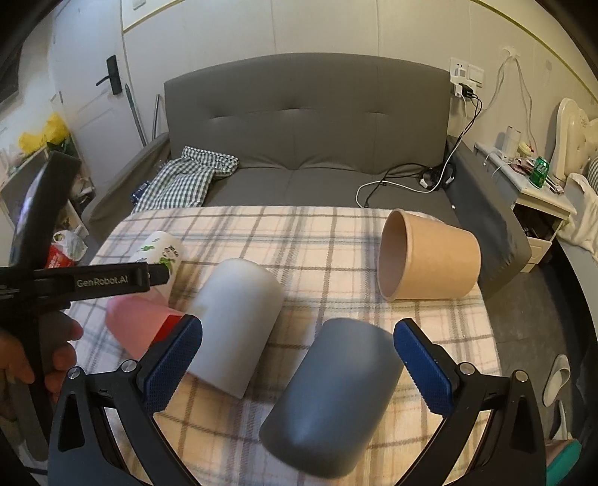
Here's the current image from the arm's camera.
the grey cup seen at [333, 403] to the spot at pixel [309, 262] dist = 6.8in.
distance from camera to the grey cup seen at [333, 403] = 4.2in.
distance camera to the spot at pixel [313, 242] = 11.2in.
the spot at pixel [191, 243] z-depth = 11.7in.
